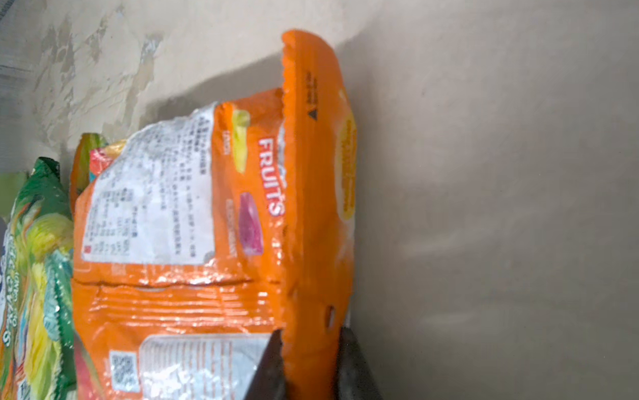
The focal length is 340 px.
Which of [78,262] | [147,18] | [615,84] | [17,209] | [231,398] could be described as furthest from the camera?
[17,209]

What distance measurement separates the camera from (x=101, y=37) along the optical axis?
0.703 ft

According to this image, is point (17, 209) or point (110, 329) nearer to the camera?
point (110, 329)

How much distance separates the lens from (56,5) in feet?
0.882

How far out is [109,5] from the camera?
0.678ft

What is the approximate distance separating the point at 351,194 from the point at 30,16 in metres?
0.404

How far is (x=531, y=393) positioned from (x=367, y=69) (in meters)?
0.085

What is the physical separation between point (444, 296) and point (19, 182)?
1.186ft

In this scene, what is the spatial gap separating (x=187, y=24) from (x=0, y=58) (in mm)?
396

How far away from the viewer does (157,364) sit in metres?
0.107

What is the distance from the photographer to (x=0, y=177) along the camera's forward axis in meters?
0.288

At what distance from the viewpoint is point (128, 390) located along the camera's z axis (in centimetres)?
11.2

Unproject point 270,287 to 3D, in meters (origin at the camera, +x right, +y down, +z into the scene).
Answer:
(-0.013, 0.020, 0.092)

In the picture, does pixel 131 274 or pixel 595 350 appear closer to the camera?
pixel 595 350

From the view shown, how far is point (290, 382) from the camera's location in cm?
7.9

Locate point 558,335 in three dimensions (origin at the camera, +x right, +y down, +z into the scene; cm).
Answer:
(5.1, 2.6, 7.8)

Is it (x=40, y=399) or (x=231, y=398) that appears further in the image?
(x=40, y=399)

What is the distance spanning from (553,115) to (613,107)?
1.0 cm

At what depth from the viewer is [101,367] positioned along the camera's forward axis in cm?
11.8

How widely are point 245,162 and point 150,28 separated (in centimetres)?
13.5

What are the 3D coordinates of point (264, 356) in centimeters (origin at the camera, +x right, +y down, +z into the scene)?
(-1.3, 3.4, 8.6)

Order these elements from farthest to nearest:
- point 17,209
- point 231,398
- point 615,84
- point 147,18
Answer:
point 17,209 > point 147,18 > point 231,398 > point 615,84

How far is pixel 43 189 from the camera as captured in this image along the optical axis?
0.218 metres
